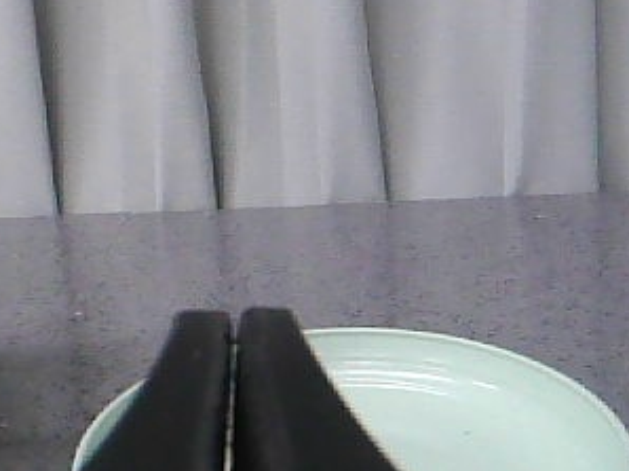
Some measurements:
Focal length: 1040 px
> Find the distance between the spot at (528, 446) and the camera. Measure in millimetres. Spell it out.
four hundred fifteen millimetres
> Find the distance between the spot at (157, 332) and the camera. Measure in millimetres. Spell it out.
five hundred seventy-four millimetres
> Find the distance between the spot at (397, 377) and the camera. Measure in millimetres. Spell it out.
four hundred seventy-one millimetres
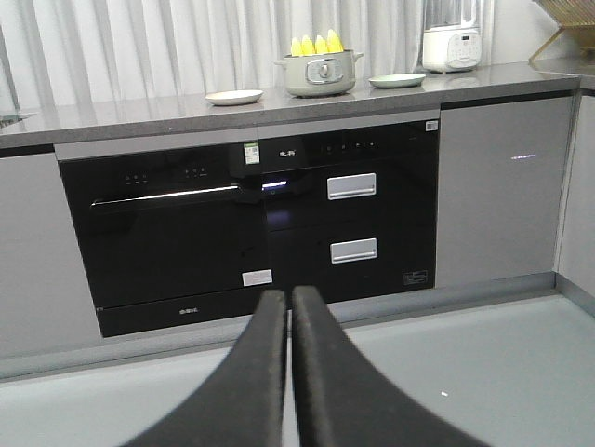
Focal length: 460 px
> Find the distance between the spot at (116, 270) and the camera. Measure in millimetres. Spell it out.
one thousand four hundred ninety-three millimetres
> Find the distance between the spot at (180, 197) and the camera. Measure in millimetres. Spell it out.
one thousand four hundred forty-two millimetres
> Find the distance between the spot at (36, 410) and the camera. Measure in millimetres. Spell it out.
one thousand four hundred forty-one millimetres
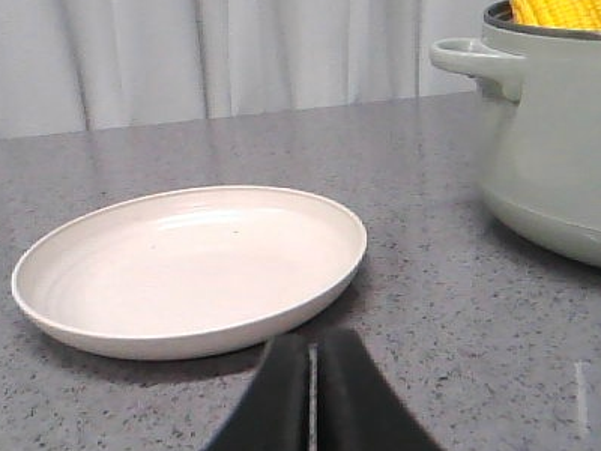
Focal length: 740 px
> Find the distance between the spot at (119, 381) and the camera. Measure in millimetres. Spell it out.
three hundred fifty-seven millimetres
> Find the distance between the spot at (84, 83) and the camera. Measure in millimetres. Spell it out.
eight hundred ten millimetres
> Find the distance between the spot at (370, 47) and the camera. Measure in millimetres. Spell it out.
eight hundred nineteen millimetres
